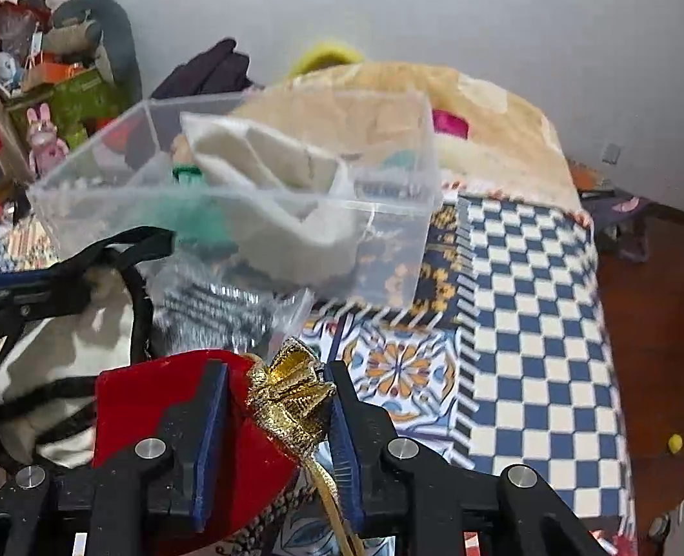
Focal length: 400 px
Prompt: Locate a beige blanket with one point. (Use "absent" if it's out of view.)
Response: x=477, y=121

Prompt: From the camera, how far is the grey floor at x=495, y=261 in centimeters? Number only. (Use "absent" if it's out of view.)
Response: absent

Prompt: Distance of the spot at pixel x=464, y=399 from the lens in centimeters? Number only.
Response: 18.6

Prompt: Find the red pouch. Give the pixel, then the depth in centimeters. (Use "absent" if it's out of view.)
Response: x=154, y=398, 10.6 centimetres

